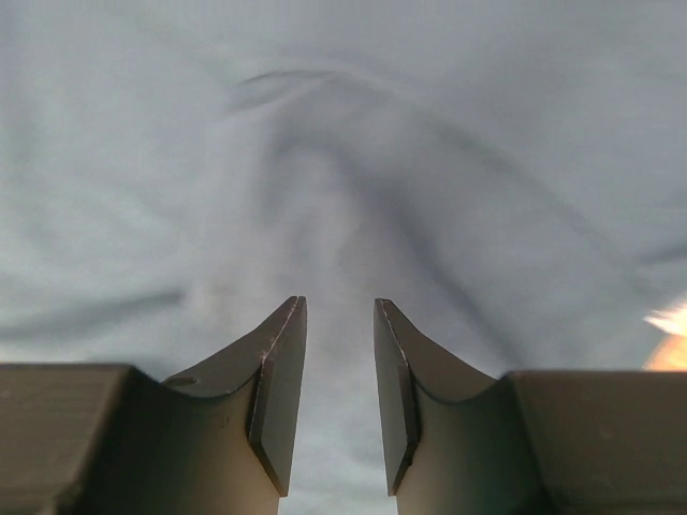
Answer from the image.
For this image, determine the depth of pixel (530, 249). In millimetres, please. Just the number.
199

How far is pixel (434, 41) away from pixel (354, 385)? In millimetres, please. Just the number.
171

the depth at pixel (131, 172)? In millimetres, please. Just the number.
212

